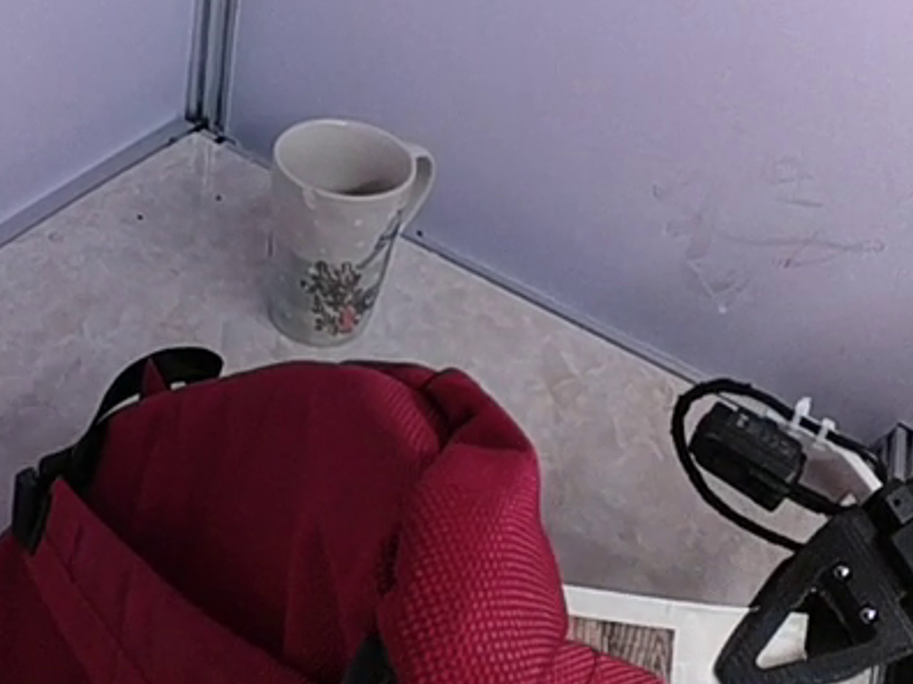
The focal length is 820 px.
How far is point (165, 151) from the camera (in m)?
0.735
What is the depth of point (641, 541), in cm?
49.9
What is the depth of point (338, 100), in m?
0.756
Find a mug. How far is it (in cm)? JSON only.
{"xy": [357, 206], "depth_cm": 49.5}
